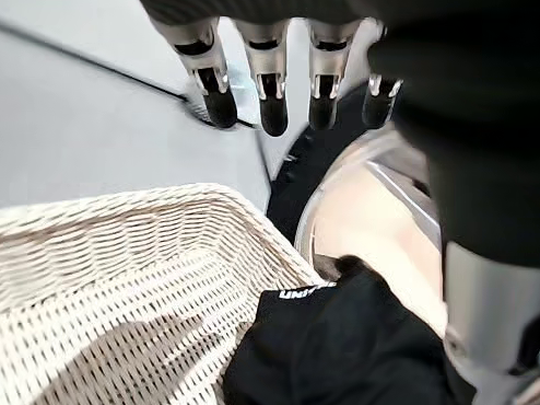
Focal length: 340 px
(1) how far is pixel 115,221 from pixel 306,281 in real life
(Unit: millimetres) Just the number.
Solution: 185
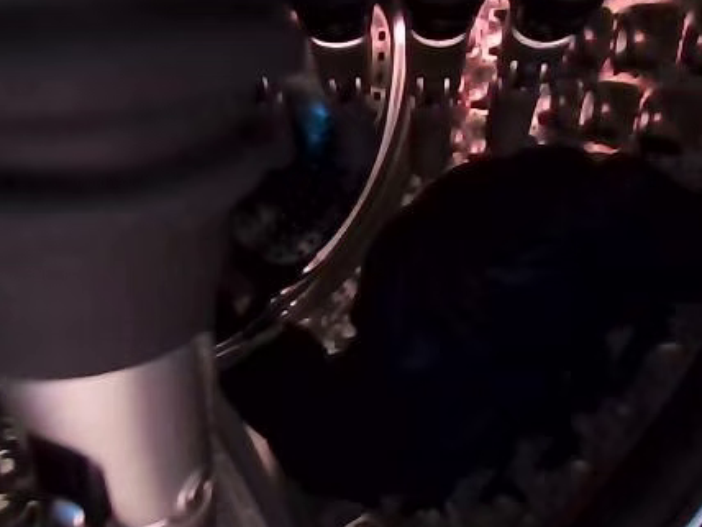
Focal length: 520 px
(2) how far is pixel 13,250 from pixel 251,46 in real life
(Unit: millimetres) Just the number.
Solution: 35
